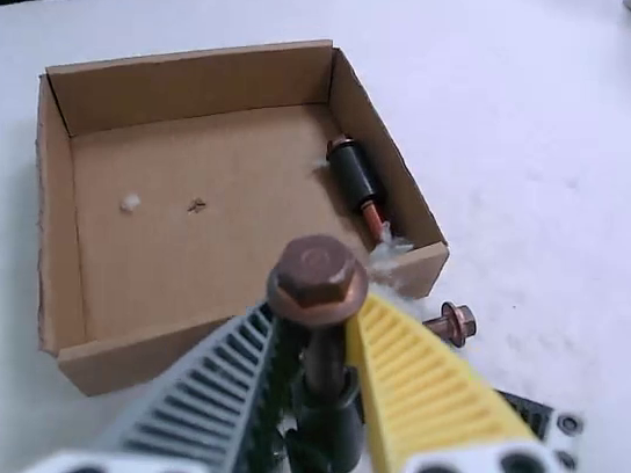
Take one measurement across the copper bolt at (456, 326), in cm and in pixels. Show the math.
Actual size ≈ 1.8 cm
Opposite edges: (440, 310), (467, 337)
Apparent size = √((467 − 440)² + (337 − 310)²) = 38 px
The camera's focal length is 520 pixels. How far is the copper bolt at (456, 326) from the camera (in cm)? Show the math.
Distance from the camera = focal length × actual size ÷ apparent size = 520 × 1.8 ÷ 38 = 24.6 cm
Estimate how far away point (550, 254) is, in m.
0.292
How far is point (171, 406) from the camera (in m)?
0.090
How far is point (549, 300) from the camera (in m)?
0.277
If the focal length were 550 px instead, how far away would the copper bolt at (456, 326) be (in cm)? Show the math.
Distance from the camera = focal length × actual size ÷ apparent size = 550 × 1.8 ÷ 38 = 26.1 cm
